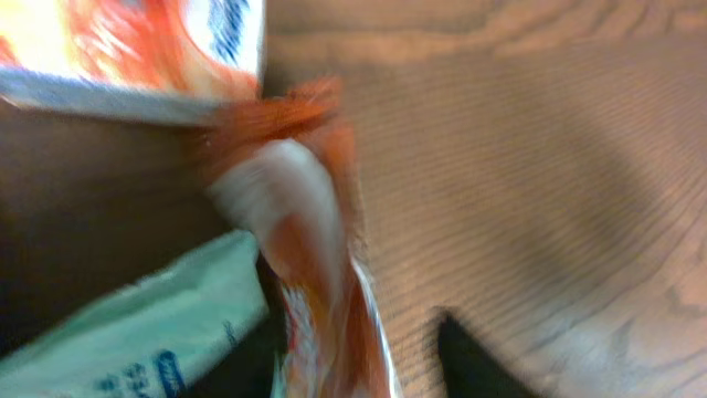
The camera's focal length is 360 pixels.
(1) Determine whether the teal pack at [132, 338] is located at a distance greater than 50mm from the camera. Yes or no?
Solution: yes
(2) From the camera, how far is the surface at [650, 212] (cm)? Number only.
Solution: 25.3
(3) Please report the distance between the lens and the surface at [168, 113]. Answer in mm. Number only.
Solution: 114
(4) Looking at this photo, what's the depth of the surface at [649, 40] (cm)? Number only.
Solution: 28.1
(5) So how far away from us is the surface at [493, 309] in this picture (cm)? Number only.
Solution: 18.0
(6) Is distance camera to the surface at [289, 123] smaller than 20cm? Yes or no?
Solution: yes
